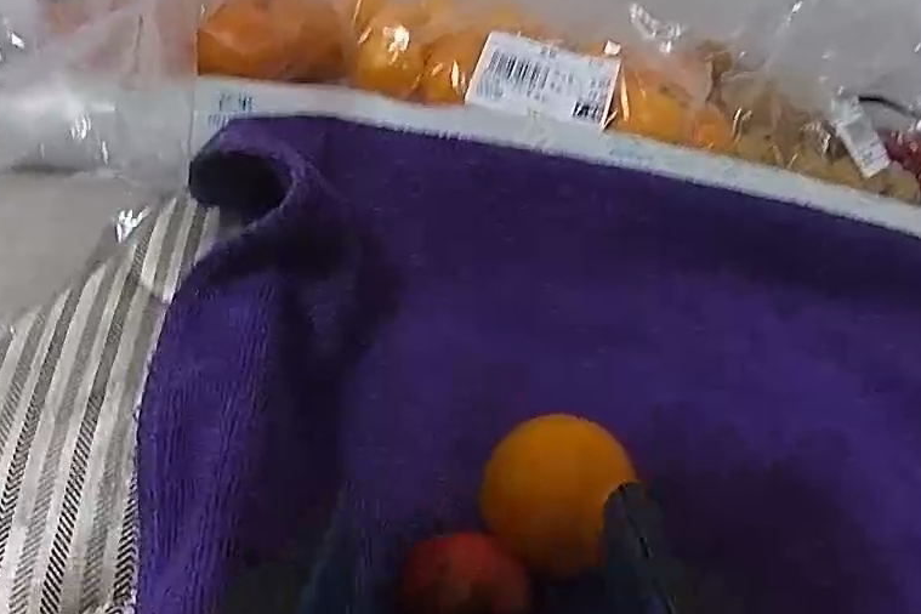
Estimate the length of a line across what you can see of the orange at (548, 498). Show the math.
Real size ≈ 3.2 cm
Opposite edges: (522, 559), (583, 419)
Size in the image = √((583 − 522)² + (559 − 419)²) = 153 px
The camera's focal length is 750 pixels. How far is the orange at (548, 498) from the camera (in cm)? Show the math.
Depth = focal length × real size / size in the image = 750 × 3.2 / 153 = 15.7 cm
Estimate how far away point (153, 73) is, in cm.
19.9
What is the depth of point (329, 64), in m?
0.29
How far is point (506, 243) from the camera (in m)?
0.23
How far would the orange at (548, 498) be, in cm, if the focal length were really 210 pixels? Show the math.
Depth = focal length × real size / size in the image = 210 × 3.2 / 153 = 4.4 cm
